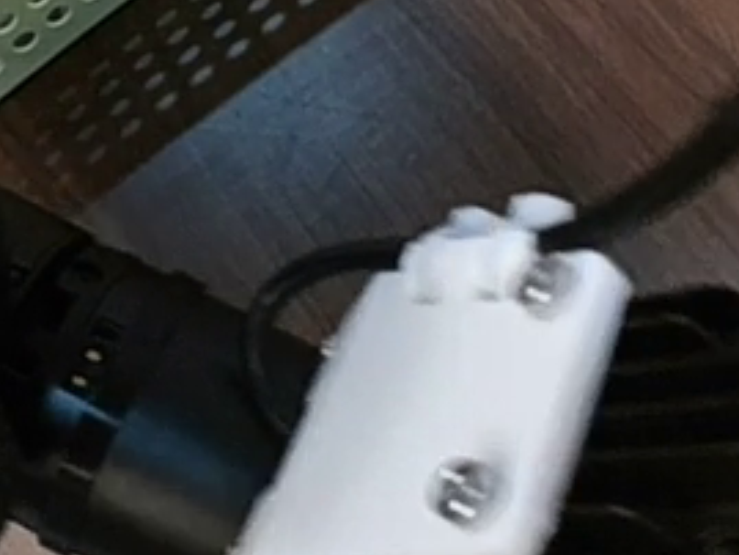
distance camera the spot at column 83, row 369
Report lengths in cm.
15 cm.
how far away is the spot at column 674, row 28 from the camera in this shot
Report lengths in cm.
29 cm.
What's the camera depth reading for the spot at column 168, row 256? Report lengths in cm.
30 cm.
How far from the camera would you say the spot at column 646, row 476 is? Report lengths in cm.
9 cm.
